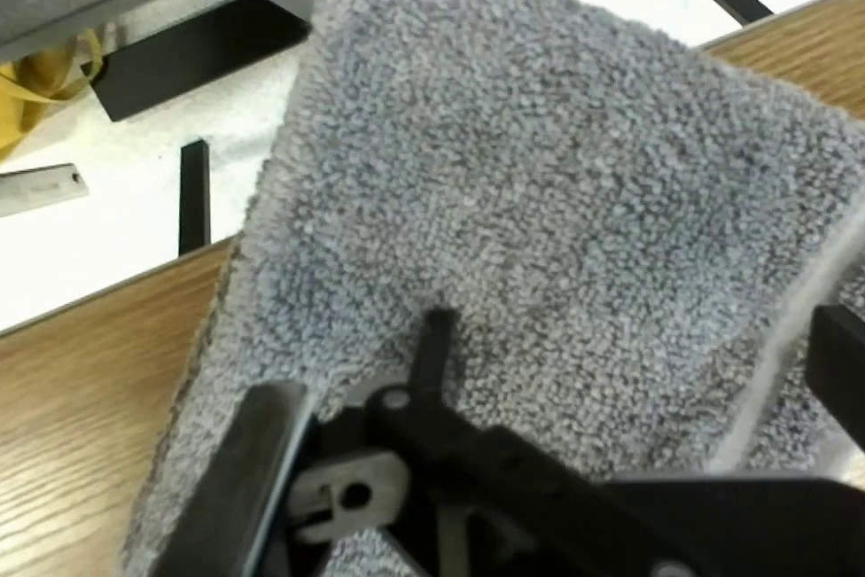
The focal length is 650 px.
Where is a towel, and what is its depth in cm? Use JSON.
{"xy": [536, 172], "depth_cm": 15.0}
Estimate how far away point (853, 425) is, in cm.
13.7
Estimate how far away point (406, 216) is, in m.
0.151
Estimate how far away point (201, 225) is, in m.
0.789
